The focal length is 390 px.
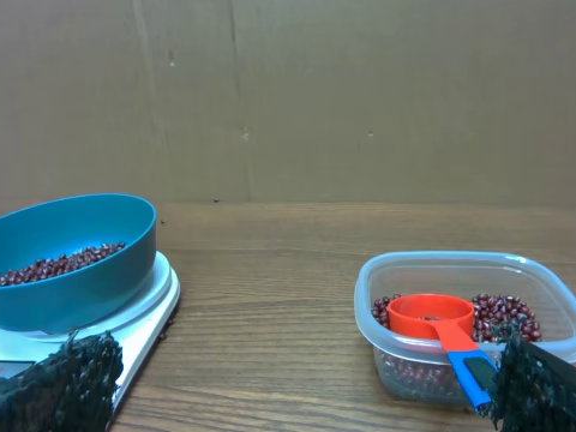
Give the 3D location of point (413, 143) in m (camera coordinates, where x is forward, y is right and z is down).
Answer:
(0.570, 0.188, -0.108)

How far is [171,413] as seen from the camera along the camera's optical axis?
0.984 ft

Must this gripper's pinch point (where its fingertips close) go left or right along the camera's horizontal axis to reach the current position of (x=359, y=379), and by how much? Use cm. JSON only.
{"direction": "right", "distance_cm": 5.2}

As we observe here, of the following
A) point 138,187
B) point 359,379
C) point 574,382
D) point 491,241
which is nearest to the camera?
point 574,382

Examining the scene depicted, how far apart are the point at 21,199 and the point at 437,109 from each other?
727mm

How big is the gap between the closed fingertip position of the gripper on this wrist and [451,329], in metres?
0.19

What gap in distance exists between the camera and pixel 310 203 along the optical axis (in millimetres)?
634

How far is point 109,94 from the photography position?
61.9cm

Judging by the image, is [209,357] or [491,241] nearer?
[209,357]

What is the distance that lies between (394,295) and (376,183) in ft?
0.96

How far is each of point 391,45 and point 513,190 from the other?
285mm

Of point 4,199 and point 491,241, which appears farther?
point 4,199

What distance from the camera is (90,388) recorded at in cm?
8.6

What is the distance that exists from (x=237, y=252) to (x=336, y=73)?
28.6 cm

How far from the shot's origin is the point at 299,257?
1.602 ft

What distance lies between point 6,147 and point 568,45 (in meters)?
0.88

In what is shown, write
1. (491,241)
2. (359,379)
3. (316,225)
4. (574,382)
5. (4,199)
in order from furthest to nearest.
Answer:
(4,199) → (316,225) → (491,241) → (359,379) → (574,382)

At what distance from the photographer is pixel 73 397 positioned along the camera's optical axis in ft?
0.27

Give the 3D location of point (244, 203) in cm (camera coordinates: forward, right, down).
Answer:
(65.1, -7.1, -2.1)

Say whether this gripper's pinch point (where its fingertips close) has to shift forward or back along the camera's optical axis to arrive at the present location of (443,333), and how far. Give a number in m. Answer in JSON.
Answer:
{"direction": "forward", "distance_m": 0.152}

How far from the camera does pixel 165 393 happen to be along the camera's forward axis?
12.46 inches

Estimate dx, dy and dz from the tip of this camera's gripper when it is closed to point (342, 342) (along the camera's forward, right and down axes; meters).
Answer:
(0.255, 0.044, 0.080)

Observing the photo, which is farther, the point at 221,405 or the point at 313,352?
the point at 313,352

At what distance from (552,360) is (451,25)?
533 mm

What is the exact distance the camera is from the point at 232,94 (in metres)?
0.59

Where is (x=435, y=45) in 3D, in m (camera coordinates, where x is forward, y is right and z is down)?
(0.511, 0.199, -0.231)

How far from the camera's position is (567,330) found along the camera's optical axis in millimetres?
261
